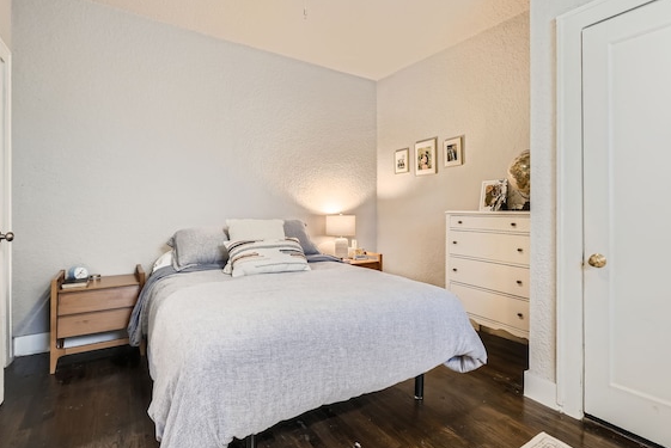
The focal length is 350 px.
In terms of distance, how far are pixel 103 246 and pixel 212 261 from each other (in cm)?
89

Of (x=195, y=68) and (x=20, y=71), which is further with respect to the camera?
(x=195, y=68)

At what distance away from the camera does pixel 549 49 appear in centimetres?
192

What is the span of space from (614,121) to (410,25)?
194 cm

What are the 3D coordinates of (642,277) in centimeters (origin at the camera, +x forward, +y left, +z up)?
(161, -142, -25)

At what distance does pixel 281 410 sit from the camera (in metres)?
1.38

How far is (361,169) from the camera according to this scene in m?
4.25

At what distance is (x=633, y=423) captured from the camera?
5.42ft

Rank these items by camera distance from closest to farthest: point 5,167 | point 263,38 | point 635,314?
1. point 635,314
2. point 5,167
3. point 263,38

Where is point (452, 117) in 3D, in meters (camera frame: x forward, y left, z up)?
(3.43, -1.17, 1.06)

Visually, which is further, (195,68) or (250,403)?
(195,68)

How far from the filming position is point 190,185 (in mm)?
3143

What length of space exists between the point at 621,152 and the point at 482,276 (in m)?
1.34

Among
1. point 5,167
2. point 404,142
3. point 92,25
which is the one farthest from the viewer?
point 404,142

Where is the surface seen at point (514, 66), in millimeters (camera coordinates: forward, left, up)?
(2867, -1499, 1320)

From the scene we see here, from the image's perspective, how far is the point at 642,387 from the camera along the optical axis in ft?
5.33

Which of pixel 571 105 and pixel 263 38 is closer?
pixel 571 105

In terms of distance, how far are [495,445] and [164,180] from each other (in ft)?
9.70

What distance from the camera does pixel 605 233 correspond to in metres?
1.71

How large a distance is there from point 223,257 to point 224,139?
1.20 metres

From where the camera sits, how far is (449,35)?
3167 millimetres

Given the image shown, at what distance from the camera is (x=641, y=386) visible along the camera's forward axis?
5.35 feet

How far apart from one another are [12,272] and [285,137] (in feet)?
7.98
